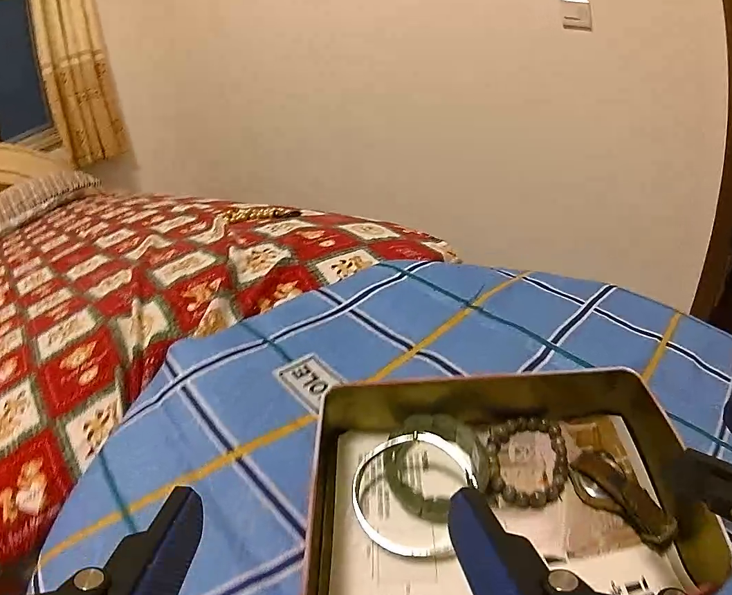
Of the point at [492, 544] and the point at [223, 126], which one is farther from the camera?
the point at [223, 126]
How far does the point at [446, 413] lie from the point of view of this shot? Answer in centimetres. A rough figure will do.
around 25cm
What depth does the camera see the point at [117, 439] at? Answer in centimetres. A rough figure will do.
around 25cm
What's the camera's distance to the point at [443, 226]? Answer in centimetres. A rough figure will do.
around 151cm
